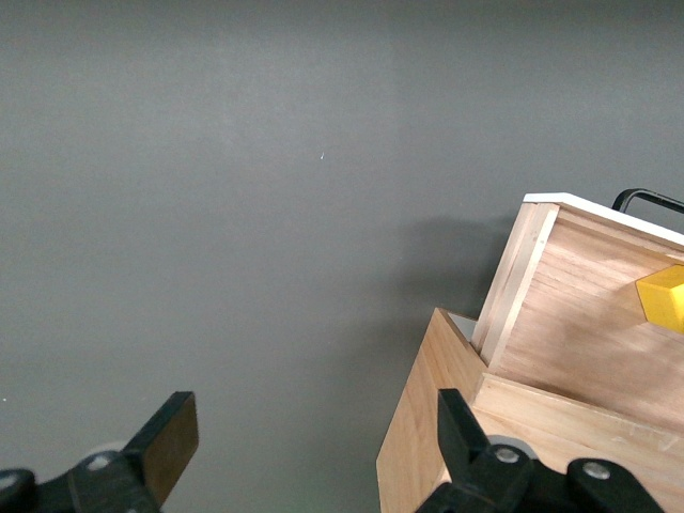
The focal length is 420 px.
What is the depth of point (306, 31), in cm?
50.1
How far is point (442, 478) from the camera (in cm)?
39.0
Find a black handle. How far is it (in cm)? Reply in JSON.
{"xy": [625, 197], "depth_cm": 39.9}
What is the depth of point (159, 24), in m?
0.50
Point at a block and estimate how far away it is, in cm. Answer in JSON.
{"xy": [661, 289], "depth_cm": 40.3}
